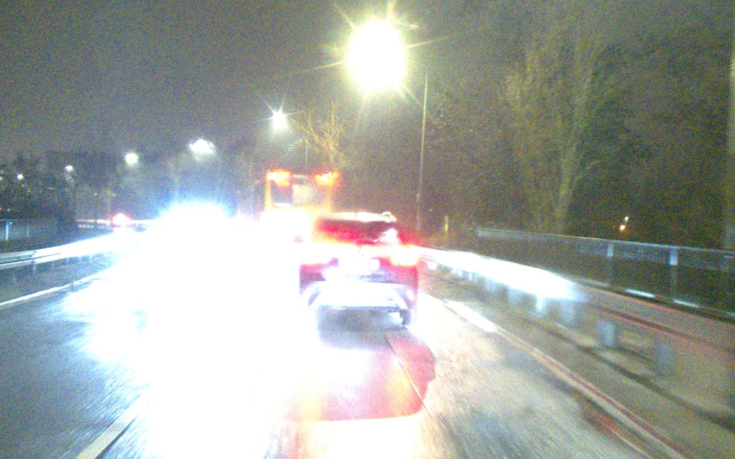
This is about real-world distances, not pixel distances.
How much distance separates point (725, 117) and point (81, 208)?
31099 millimetres

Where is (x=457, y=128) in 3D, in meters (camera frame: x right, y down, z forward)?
(3.16, -3.37, 25.95)

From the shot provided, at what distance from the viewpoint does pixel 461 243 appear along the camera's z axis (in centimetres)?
3026

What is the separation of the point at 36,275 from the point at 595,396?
13.1 m

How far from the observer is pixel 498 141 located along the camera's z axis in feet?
84.2

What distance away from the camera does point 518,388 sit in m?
6.55

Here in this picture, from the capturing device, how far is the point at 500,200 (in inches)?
1177

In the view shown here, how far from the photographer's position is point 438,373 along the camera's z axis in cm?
722

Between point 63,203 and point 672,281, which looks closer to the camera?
point 672,281

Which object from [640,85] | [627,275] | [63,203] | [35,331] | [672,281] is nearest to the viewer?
[35,331]

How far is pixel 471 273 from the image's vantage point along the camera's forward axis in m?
15.0

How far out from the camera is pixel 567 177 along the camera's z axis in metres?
20.3

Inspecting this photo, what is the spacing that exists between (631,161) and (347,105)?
1876cm

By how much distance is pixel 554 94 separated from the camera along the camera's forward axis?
2028cm

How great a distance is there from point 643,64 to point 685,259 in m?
12.9

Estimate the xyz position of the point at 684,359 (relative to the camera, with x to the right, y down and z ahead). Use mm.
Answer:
(2932, 1145, 6849)

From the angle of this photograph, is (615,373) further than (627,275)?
No

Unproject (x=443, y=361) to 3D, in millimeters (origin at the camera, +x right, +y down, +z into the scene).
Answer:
(803, 1326, 7875)

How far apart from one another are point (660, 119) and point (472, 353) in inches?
662

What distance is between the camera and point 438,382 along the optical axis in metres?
6.87

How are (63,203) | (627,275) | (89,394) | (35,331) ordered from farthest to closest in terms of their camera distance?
(63,203) → (627,275) → (35,331) → (89,394)

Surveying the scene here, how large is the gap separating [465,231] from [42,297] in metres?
20.4

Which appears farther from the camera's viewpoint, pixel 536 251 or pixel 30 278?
pixel 536 251
